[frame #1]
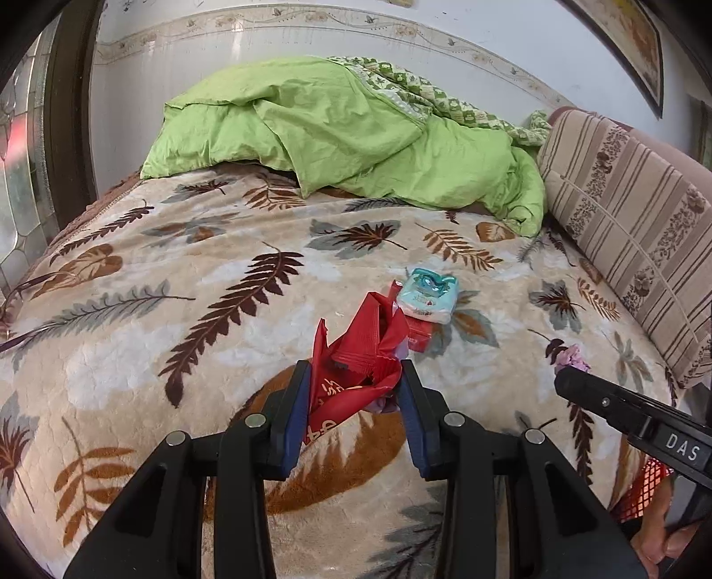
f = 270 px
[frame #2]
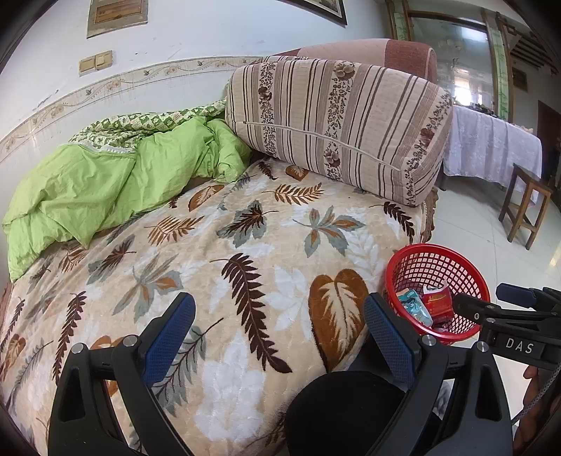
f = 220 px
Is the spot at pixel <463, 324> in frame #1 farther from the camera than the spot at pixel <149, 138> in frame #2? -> No.
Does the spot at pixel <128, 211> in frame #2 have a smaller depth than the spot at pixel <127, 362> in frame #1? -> No.
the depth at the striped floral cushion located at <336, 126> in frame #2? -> About 515mm.
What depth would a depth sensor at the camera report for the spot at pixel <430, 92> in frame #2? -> About 310mm.
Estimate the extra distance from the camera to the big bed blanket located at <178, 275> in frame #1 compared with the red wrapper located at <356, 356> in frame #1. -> About 154mm.
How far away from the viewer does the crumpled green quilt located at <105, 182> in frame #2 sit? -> About 508mm.
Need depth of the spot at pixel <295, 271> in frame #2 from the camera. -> About 344mm.
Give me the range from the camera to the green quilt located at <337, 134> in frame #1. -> About 479mm.
